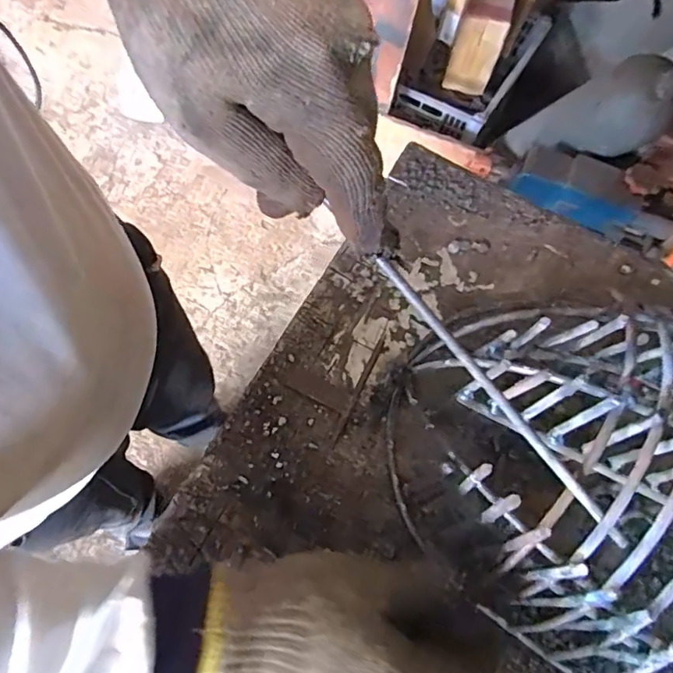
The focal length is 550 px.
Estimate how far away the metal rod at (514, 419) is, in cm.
26.7
